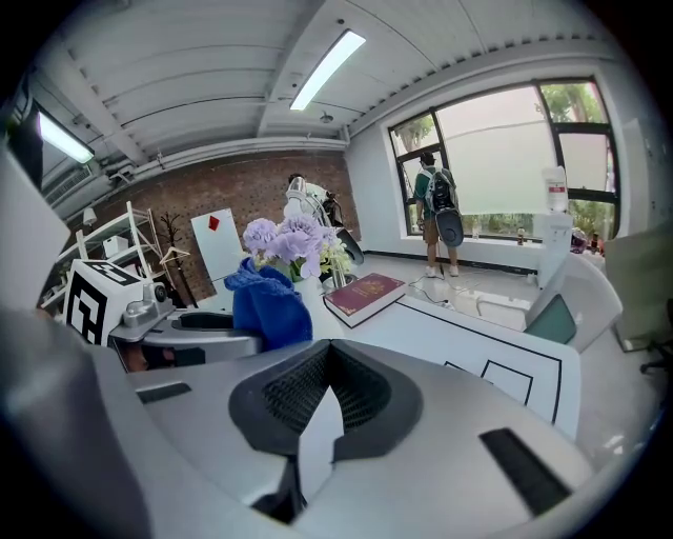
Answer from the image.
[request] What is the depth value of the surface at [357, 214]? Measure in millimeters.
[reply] 3743 millimeters.
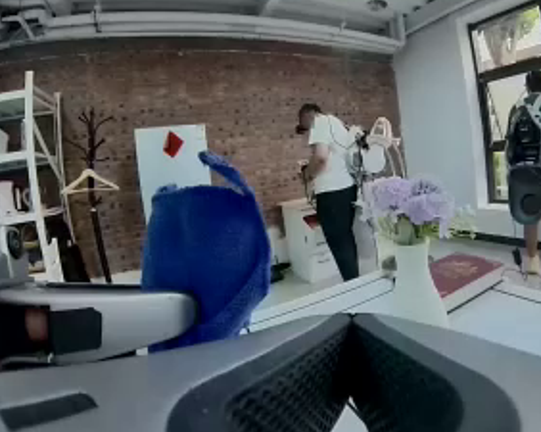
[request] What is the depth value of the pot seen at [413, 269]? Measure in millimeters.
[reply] 399 millimeters.
